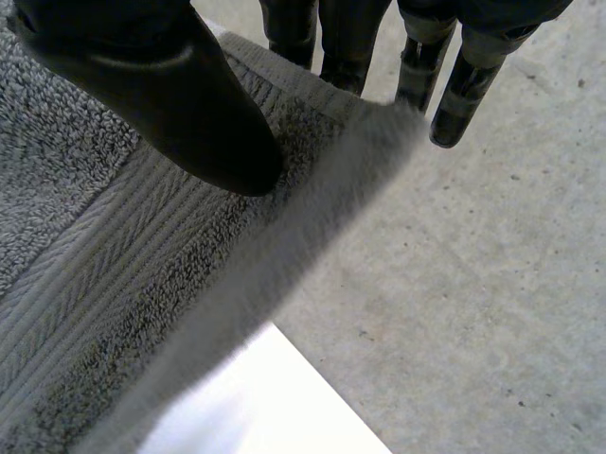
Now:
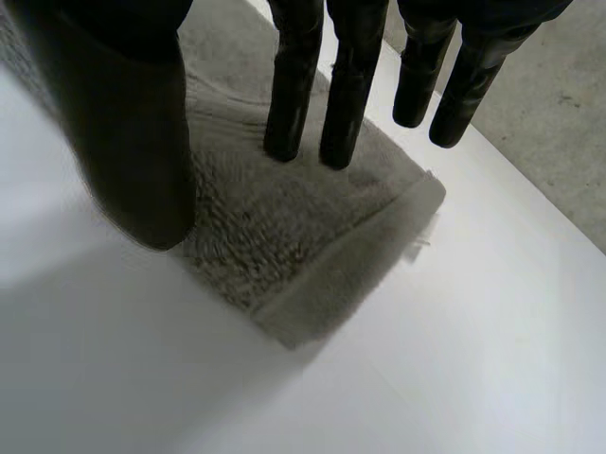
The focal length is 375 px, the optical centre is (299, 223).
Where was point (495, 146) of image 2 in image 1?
[315, 366]
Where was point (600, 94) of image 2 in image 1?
[386, 333]
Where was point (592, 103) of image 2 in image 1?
[382, 339]
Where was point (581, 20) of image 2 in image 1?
[366, 275]
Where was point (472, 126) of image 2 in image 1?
[294, 348]
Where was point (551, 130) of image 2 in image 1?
[356, 358]
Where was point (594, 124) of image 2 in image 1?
[385, 356]
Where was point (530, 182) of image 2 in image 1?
[345, 401]
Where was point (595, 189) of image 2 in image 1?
[394, 411]
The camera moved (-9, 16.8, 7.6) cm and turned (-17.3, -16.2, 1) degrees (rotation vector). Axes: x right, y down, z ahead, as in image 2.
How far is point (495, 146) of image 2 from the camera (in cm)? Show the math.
Match in image 1: (315, 366)
Lens distortion: small
Corrected for the turn = (315, 366) rotated by (17.3, 16.2, -1) degrees = (423, 249)
Parallax in y = 249 - 146 = 103 px
Pixels from centre = 249 - 223 = 26 px
Depth = (focal length · move down - pixels from centre · move ahead) / parallax = (375 · 16.8 - 26 · 7.6) / 103 = (6300 - 197.6) / 103 = 6102.4 / 103 = 59.2 cm
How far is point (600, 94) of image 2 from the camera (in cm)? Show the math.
Match in image 1: (386, 333)
Lens distortion: small
Corrected for the turn = (386, 333) rotated by (17.3, 16.2, -1) degrees = (504, 219)
Parallax in y = 219 - 94 = 125 px
Pixels from centre = 219 - 223 = -4 px
Depth = (focal length · move down - pixels from centre · move ahead) / parallax = (375 · 16.8 - (-4) · 7.6) / 125 = (6300 - (-30.4)) / 125 = 6330.4 / 125 = 50.6 cm
